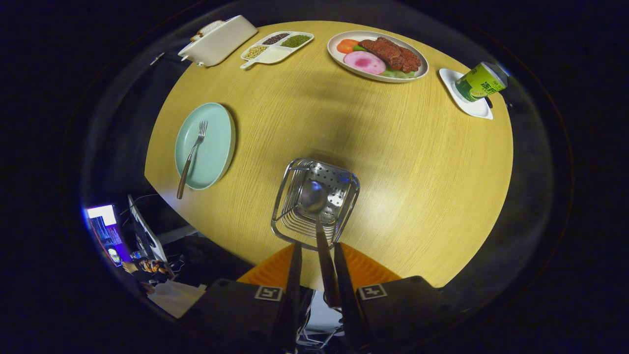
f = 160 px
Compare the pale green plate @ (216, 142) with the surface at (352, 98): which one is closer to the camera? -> The surface at (352, 98) is closest.
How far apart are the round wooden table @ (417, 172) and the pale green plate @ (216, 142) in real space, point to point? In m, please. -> My estimate is 0.382 m.
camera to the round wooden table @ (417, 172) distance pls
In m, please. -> 0.226 m or so.
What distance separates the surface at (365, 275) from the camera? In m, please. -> 0.083 m.
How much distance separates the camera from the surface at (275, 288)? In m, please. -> Close to 0.064 m.
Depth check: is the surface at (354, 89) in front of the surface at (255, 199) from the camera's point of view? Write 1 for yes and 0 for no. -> 1
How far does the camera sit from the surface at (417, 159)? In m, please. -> About 0.223 m from the camera.
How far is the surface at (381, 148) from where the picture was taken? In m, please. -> About 0.233 m from the camera.
